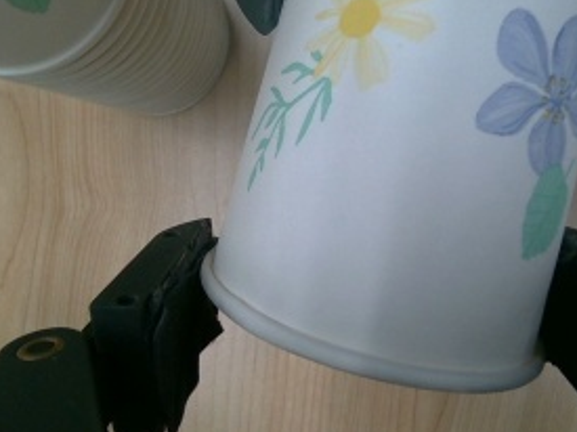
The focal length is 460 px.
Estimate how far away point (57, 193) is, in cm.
22.3
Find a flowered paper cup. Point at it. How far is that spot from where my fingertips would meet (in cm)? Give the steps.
Where the fingertips would meet: pixel (363, 251), depth ≈ 11.2 cm
Flowered paper cup: pixel (380, 265), depth ≈ 5.7 cm
Forward = object depth - fingertip depth = 5.7 - 11.2 = -5.5 cm
Right of the fingertips ≈ -0.3 cm
Down from the fingertips ≈ 0.1 cm
Total distance = √(forward² + right² + down²) = √((-5.5)² + (-0.3)² + 0.1²) = 5.5 cm
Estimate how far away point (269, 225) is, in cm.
6.2
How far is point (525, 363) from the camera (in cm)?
7.0
